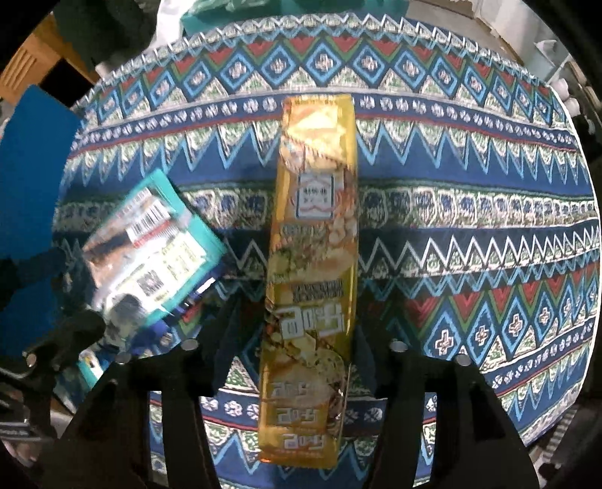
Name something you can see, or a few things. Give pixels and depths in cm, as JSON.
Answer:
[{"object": "long yellow snack bar packet", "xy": [312, 263], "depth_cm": 9.9}]

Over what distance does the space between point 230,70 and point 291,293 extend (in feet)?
0.591

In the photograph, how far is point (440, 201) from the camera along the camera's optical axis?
0.127 meters

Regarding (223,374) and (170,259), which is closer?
(223,374)

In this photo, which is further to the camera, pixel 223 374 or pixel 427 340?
pixel 427 340

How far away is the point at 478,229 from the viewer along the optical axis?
119 mm

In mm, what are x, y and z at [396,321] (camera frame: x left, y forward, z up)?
(-60, 119, -45)

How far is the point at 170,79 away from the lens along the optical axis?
0.499ft

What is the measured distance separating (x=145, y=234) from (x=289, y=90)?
143mm

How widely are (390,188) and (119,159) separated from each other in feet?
0.695

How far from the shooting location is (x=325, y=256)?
0.099 meters

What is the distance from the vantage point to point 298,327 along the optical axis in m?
0.094

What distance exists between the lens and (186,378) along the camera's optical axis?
0.198 feet

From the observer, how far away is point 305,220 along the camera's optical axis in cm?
10.3

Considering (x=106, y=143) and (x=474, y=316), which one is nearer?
(x=474, y=316)

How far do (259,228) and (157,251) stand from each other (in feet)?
0.212

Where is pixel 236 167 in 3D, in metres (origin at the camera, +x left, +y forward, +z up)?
(0.036, 0.144, 0.049)

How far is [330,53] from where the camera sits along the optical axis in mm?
138
